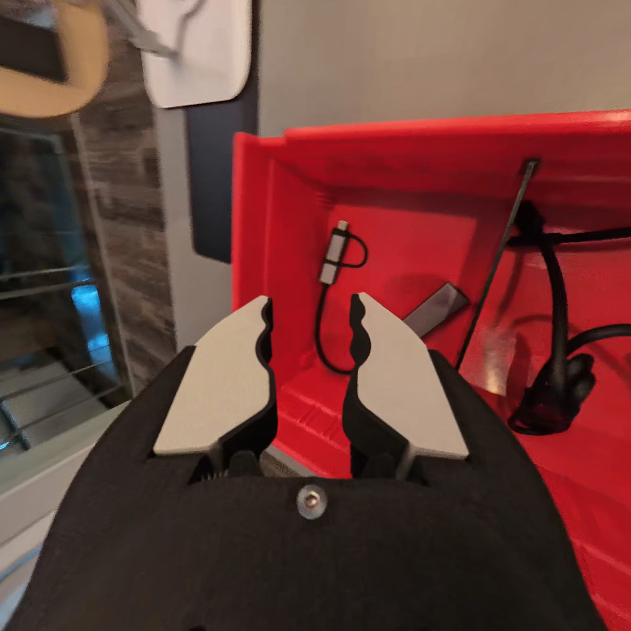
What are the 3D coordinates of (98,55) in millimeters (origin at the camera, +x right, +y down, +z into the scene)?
(-132, -159, 162)

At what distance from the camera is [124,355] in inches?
102.26

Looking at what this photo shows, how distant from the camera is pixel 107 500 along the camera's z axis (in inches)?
2.05

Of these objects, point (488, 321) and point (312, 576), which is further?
point (488, 321)

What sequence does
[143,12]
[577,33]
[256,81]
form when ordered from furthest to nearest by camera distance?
[143,12]
[256,81]
[577,33]

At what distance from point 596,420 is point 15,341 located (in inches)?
217.85

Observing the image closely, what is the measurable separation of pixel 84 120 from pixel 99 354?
2284 millimetres

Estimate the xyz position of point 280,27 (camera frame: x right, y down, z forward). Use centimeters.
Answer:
(-2.9, -24.1, 22.1)

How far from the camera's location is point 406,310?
22.6 cm

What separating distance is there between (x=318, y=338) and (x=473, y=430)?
0.21m

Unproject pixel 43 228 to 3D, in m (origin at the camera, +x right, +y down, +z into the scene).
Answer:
(-2.902, -0.925, 2.828)

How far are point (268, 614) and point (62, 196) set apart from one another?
336.7cm

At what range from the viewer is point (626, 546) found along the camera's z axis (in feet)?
0.51

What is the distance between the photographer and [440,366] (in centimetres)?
8.5

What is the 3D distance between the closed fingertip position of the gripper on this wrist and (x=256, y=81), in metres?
0.24

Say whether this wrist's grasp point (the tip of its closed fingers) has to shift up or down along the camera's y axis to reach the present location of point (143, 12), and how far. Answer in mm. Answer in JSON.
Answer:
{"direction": "up", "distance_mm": 322}

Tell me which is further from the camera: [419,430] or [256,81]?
[256,81]

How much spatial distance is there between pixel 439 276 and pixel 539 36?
0.14m

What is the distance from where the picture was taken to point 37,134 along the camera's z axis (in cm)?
212.9

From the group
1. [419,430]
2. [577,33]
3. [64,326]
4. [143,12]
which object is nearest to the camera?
[419,430]

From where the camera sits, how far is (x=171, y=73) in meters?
0.29

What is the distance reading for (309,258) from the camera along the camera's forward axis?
0.24 m

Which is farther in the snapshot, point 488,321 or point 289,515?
point 488,321

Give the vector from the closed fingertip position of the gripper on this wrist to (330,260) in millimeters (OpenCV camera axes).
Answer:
(14, -42, 97)

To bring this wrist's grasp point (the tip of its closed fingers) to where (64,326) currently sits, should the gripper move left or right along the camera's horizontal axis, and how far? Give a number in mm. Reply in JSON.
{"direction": "left", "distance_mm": 3296}

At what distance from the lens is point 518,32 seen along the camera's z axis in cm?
15.1
